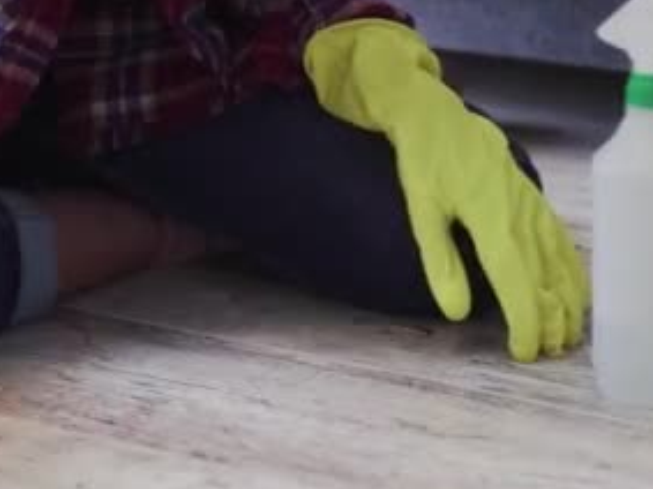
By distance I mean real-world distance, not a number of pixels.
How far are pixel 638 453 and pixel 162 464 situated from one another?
10.4 inches

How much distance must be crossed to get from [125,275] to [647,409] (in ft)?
1.45

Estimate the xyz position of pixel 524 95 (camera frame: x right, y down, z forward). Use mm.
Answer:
(198, -149, 1989)

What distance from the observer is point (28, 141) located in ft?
4.63

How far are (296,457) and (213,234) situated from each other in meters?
0.33

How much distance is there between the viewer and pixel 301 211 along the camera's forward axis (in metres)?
1.35

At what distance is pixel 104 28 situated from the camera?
1363 millimetres

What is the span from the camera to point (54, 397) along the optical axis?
121 centimetres

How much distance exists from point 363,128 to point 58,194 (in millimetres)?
218

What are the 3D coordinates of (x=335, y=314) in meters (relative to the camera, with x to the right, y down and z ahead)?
(0.01, 0.05, 1.35)

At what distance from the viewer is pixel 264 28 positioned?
1.40 metres

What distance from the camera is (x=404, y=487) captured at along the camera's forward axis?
107 cm

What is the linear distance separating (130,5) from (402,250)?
0.26 metres

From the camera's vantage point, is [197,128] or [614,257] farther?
[197,128]

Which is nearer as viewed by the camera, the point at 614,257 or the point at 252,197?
the point at 614,257

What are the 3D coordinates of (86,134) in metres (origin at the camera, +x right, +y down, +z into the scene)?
(-0.16, -0.08, 1.38)

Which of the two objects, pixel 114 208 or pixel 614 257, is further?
pixel 114 208

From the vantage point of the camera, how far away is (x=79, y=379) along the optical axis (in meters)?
1.24

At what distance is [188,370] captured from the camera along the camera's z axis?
1255mm

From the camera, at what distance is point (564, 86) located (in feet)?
6.64

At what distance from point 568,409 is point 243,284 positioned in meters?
0.34
